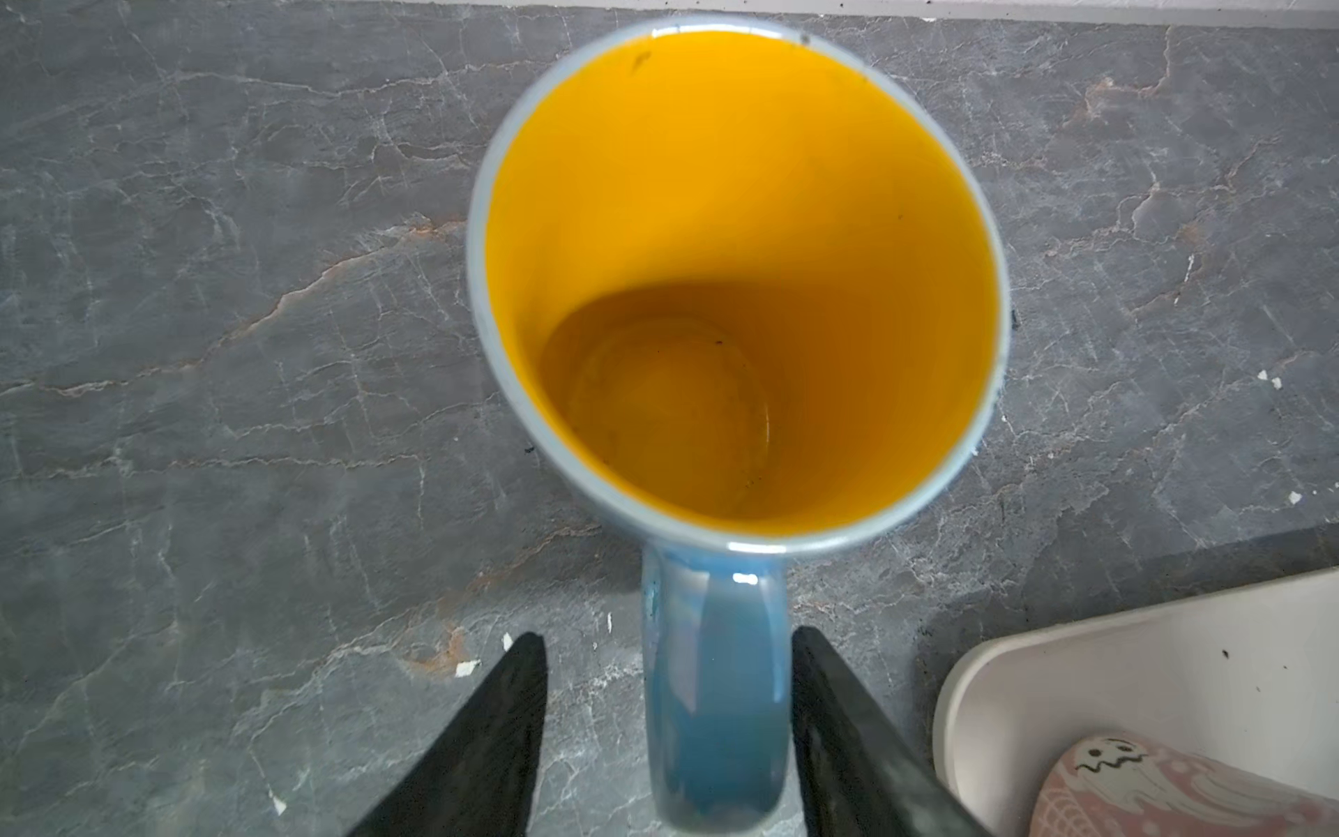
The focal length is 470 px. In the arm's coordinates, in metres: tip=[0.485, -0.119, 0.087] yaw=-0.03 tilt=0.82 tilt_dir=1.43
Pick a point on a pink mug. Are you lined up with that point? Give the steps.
Pink mug: at (1160, 791)
Spot straight below the gripper: (669, 665)
Gap right in the picture ≈ 0.147 m
Gap up in the picture ≈ -0.039 m
Picture right, in the arm's axes = (cos(yaw), sin(yaw)) = (cos(-0.03), sin(-0.03)) = (1.000, -0.030)
Picture up, in the arm's axes = (-sin(yaw), cos(yaw)) = (0.030, 1.000)
Move = gap right × picture right + gap up × picture up = 0.147 × (1.000, -0.030) + (-0.039) × (0.030, 1.000) = (0.146, -0.043) m
Target = tip + move = (0.485, -0.119) + (0.146, -0.043) = (0.631, -0.162) m
Length of the move = √(0.146² + (-0.043)²) = 0.152 m
Lined up (within 0.02 m)? 0.152 ≥ 0.02, so no
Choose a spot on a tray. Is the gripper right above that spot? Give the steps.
Tray: at (1160, 651)
Spot straight below the gripper: (669, 665)
Gap right in the picture ≈ 0.193 m
Gap up in the picture ≈ -0.009 m (as if seen from straight overhead; perspective puts the point's pixel above the landing spot)
Picture right, in the arm's axes = (cos(yaw), sin(yaw)) = (cos(-0.03), sin(-0.03)) = (1.000, -0.030)
Picture up, in the arm's axes = (-sin(yaw), cos(yaw)) = (0.030, 1.000)
Move = gap right × picture right + gap up × picture up = 0.193 × (1.000, -0.030) + (-0.009) × (0.030, 1.000) = (0.193, -0.015) m
Target = tip + move = (0.485, -0.119) + (0.193, -0.015) = (0.678, -0.134) m
Length of the move = √(0.193² + (-0.015)²) = 0.194 m
Lined up (within 0.02 m)? 0.194 ≥ 0.02, so no
